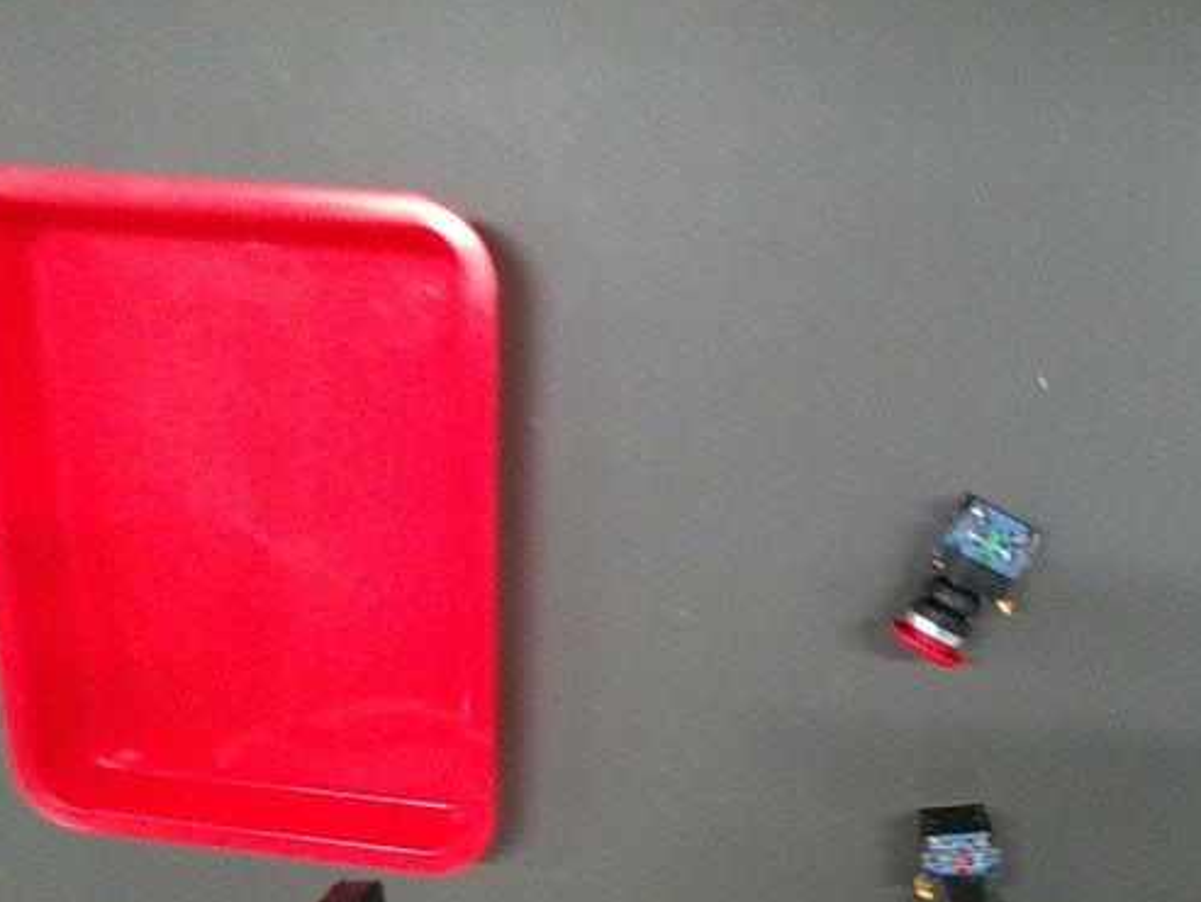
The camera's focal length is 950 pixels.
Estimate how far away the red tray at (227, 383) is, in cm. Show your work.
Actual size: about 33.4 cm
Edges: (214, 845), (219, 185)
Size in pixels = sqrt((219 - 214)^2 + (845 - 185)^2) = 660 px
Depth = focal length * actual size / size in pixels = 950 * 33.4 / 660 = 48.1 cm
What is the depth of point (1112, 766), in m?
0.472
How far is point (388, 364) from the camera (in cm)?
45.2
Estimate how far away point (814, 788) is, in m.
0.491
